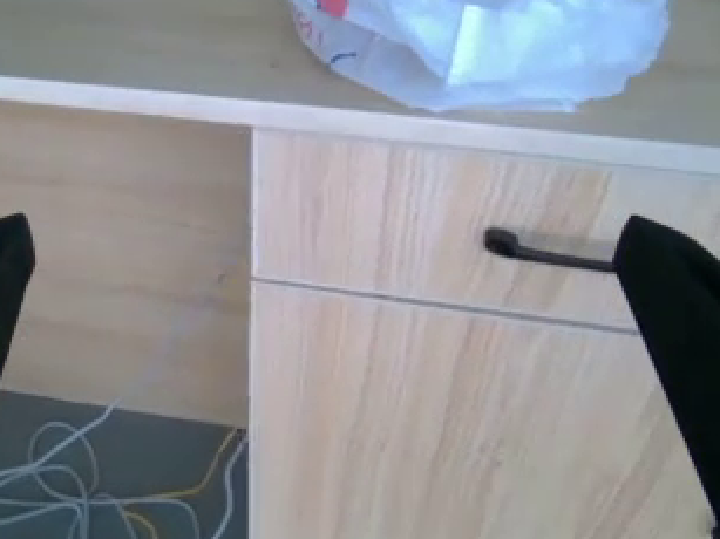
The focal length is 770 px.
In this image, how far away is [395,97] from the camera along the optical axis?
0.480m

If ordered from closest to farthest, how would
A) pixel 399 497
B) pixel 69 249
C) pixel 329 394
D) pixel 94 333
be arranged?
pixel 329 394 → pixel 399 497 → pixel 69 249 → pixel 94 333

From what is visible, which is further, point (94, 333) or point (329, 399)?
point (94, 333)

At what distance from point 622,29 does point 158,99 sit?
277 millimetres

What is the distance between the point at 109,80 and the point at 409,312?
0.879 feet

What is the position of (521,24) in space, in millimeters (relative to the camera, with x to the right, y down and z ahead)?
(83, -129, 419)

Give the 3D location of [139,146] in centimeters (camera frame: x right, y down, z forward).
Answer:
(-30.5, -16.9, 103.2)

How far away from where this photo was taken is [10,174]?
3.560 feet

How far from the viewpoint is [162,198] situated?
42.67 inches

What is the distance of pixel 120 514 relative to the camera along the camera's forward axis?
4.060 feet

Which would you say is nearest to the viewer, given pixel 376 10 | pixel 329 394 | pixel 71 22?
pixel 376 10

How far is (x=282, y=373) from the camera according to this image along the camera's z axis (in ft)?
2.087

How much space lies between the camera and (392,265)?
1.826 ft

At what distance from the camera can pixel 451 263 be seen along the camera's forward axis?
55.1 centimetres

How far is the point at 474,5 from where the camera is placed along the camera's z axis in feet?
1.376

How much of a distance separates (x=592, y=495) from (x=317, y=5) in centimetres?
46.5

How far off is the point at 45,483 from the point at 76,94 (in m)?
0.983

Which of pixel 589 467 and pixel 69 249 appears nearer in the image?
pixel 589 467

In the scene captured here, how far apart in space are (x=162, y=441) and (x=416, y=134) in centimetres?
101.9

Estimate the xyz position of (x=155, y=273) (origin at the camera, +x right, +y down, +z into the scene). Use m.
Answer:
(-0.321, 0.006, 1.176)

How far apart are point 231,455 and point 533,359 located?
0.858m

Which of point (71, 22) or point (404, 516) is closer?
point (71, 22)

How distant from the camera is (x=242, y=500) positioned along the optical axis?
1277 millimetres
